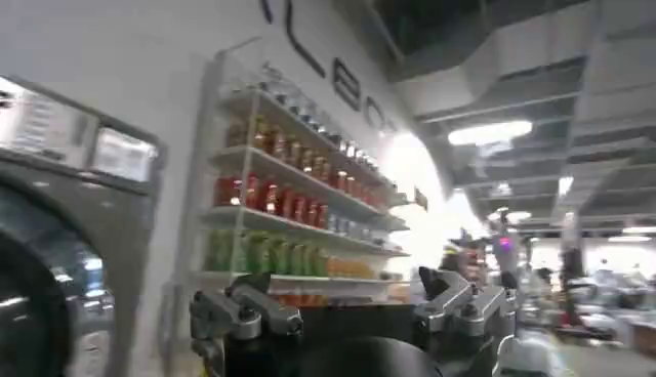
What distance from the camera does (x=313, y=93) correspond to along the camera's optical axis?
9.896 feet

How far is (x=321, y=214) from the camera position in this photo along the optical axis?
233.2 cm

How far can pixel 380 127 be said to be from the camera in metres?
4.43

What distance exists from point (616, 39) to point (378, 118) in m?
2.90

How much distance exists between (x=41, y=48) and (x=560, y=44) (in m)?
5.44

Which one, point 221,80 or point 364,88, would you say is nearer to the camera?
point 221,80

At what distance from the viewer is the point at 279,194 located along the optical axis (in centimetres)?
201.0

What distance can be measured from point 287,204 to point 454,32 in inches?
155.40

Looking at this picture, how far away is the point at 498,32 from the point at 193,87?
13.453ft

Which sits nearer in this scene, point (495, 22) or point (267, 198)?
point (267, 198)

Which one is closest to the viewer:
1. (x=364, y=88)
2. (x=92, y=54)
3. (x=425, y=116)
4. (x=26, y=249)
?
(x=26, y=249)

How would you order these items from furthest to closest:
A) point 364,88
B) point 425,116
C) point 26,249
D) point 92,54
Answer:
1. point 425,116
2. point 364,88
3. point 92,54
4. point 26,249

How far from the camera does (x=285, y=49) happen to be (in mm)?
2688

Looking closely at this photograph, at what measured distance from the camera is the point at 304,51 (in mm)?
2955

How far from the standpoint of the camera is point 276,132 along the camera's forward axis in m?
2.00

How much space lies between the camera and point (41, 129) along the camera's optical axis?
51.3 cm

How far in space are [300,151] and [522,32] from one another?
3.85 m

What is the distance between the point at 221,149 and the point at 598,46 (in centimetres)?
471.2

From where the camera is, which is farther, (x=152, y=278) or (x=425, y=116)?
(x=425, y=116)

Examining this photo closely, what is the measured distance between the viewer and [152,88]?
1.66 meters

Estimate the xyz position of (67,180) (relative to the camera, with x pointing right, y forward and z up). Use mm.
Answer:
(-427, 541, 23)

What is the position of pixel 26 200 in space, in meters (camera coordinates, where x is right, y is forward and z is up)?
(-0.456, 0.501, -0.008)

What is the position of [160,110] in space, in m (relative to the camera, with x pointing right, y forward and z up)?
(-0.857, 1.684, 0.424)
